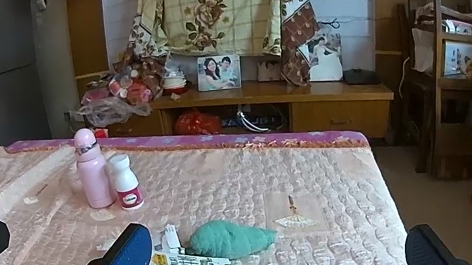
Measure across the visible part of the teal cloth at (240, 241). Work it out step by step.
Physical size ≈ 11.6 cm
Endpoints: (190, 235), (270, 245)
Size in the image = √((270 - 190)² + (245 - 235)²) = 81 px
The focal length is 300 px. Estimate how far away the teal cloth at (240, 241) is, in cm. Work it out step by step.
Depth = focal length · physical size / size in the image = 300 · 11.6 / 81 = 43.0 cm
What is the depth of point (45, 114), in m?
1.74
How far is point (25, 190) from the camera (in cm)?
60.2
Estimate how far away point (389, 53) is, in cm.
168.0
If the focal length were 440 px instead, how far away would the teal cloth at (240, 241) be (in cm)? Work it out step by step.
Depth = focal length · physical size / size in the image = 440 · 11.6 / 81 = 63.0 cm
